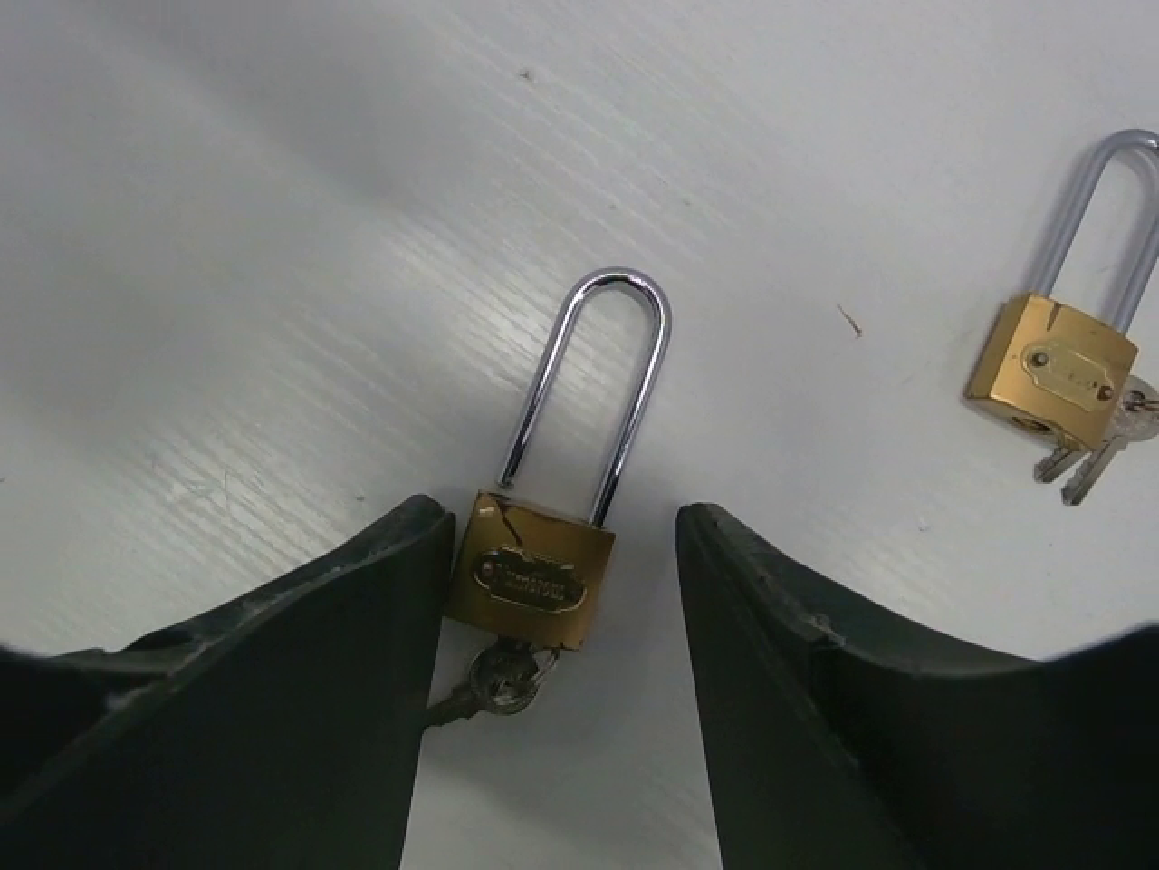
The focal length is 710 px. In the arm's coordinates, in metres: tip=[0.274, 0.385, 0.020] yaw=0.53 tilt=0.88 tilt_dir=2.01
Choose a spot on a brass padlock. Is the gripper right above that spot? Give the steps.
Brass padlock: pixel (529, 571)
Going straight down, the gripper lands at: (562, 518)
Gap right in the image ≈ -0.008 m
Gap up in the image ≈ -0.009 m
Image right, in the arm's axes = (cos(yaw), sin(yaw)) = (cos(0.53), sin(0.53)) = (0.863, 0.506)
Image up, in the arm's axes = (-sin(yaw), cos(yaw)) = (-0.506, 0.863)
Move = gap right × image right + gap up × image up = -0.008 × (0.863, 0.506) + (-0.009) × (-0.506, 0.863) = (-0.002, -0.012) m
Goal = tip + move = (0.274, 0.385) + (-0.002, -0.012) = (0.272, 0.373) m
Distance to move = √((-0.002)² + (-0.012)²) = 0.012 m
Lined up (within 0.02 m)? 0.012 < 0.02, so yes
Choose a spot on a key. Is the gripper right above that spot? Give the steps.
Key: pixel (498, 686)
Going straight down, the gripper lands at: (562, 518)
Gap right in the image ≈ -0.014 m
Gap up in the image ≈ -0.035 m
Image right, in the arm's axes = (cos(yaw), sin(yaw)) = (cos(0.53), sin(0.53)) = (0.863, 0.506)
Image up, in the arm's axes = (-sin(yaw), cos(yaw)) = (-0.506, 0.863)
Move = gap right × image right + gap up × image up = -0.014 × (0.863, 0.506) + (-0.035) × (-0.506, 0.863) = (0.006, -0.037) m
Goal = tip + move = (0.274, 0.385) + (0.006, -0.037) = (0.280, 0.348) m
Distance to move = √(0.006² + (-0.037)²) = 0.037 m
Lined up (within 0.02 m)? 0.037 ≥ 0.02, so no
